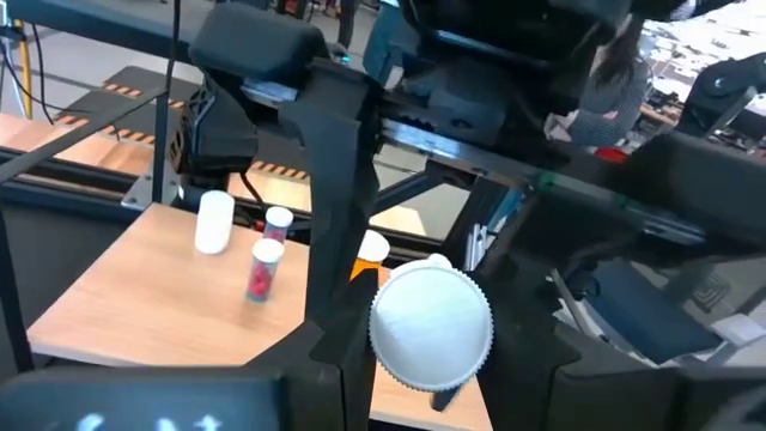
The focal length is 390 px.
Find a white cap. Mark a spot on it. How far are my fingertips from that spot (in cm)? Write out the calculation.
Where the fingertips would meet: at (422, 286), depth ≈ 11.0 cm
White cap: at (217, 202), depth ≈ 39.8 cm
Ahead = object depth − fingertip depth = 39.8 − 11.0 = 28.8 cm
Right of the fingertips ≈ -18.4 cm
Down from the fingertips ≈ -3.5 cm
Straight-line distance = √(ahead² + right² + down²) = √(28.8² + (-18.4)² + (-3.5)²) = 34.4 cm
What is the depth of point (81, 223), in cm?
43.3
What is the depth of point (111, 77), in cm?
246.8
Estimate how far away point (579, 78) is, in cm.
11.6
